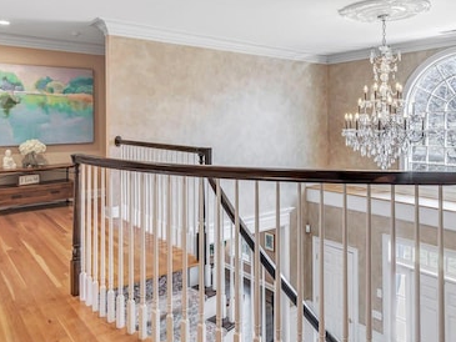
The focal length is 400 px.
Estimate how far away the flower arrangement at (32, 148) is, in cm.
544.9
